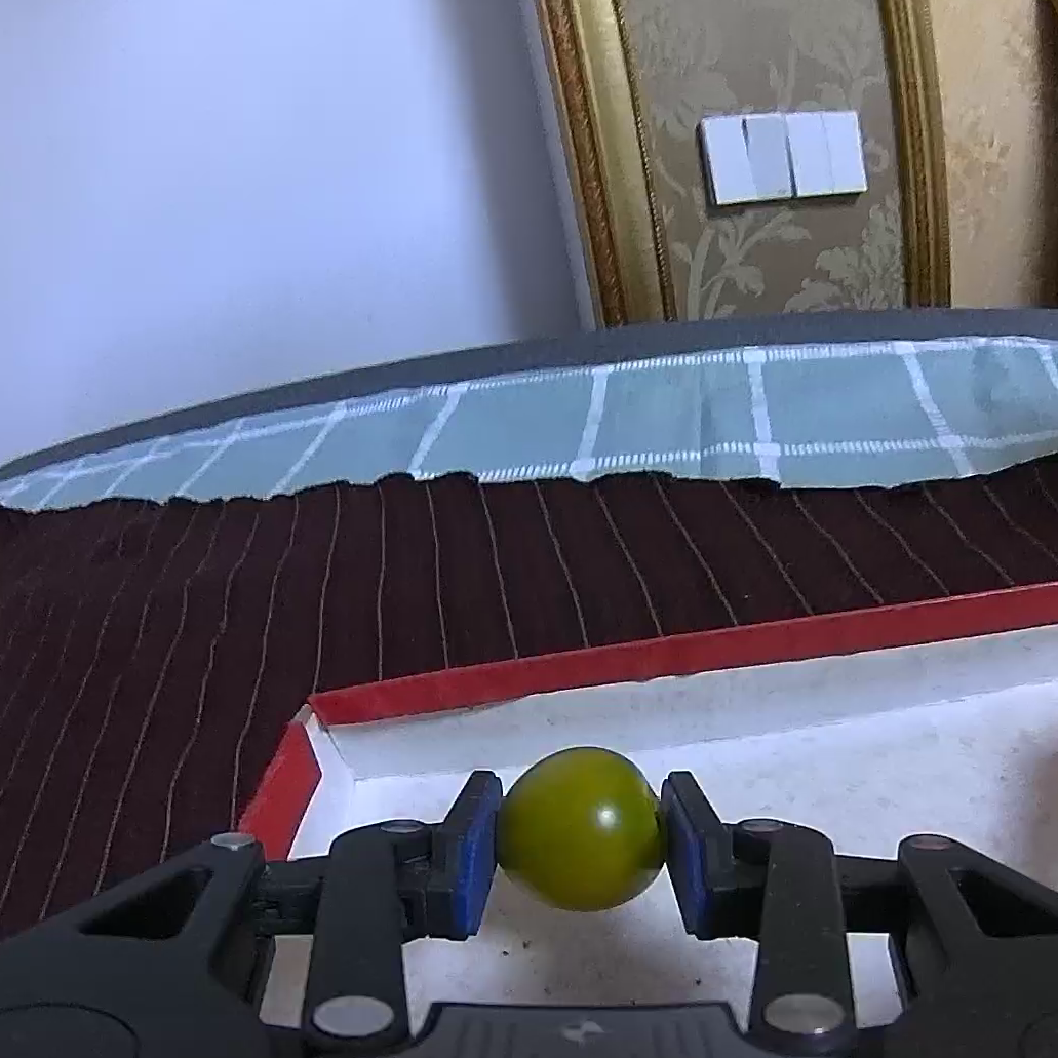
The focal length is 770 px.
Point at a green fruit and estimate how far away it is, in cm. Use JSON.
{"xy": [579, 823], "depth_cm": 12.7}
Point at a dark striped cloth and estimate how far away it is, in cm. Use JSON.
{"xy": [106, 680], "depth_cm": 29.0}
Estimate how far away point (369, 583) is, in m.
0.307
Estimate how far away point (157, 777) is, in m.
0.238
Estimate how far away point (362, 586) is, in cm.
30.6
